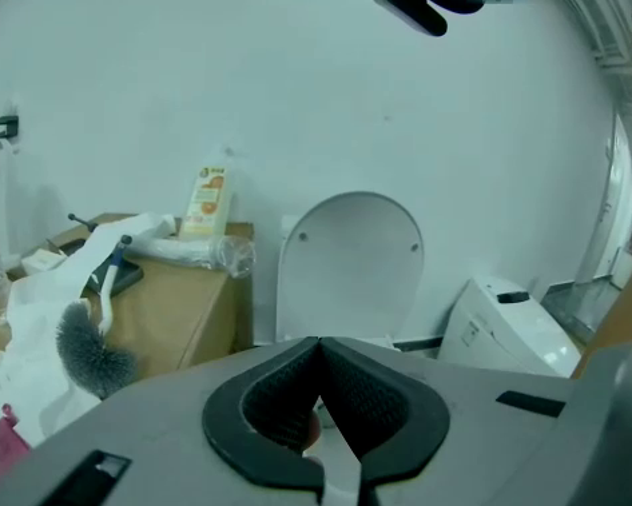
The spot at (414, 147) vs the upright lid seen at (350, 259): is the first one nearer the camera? No
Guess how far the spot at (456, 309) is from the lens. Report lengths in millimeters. I'd say 840 millimeters.
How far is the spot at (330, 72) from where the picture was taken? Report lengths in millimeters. Close to 465 millimeters.
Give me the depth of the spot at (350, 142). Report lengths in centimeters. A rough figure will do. Somewhere near 56 centimeters.
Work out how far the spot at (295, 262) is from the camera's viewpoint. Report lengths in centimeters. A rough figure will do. The camera is 44 centimeters from the spot at (295, 262).
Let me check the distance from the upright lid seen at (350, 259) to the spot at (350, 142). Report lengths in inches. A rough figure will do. About 15 inches.
